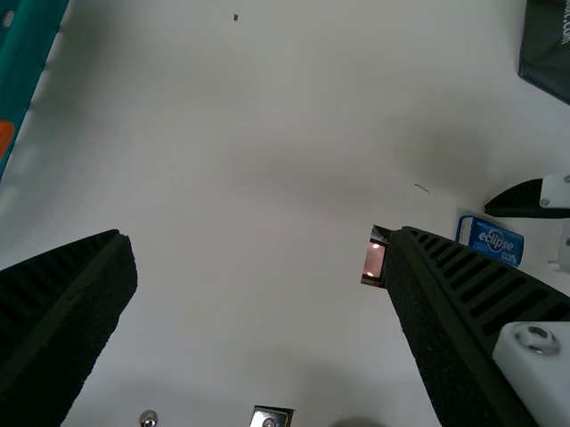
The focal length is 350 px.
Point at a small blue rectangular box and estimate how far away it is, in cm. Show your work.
Location: (490, 239)
Endpoints: (458, 226), (522, 252)
Apparent size = sqrt((522 - 458)**2 + (252 - 226)**2) = 69 px
Physical size ~ 7.9 cm
Depth = focal length * physical size / apparent size = 350 * 7.9 / 69 = 40.1 cm
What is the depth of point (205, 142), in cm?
30.2
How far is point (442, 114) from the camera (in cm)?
39.4
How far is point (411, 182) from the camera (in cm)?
37.0
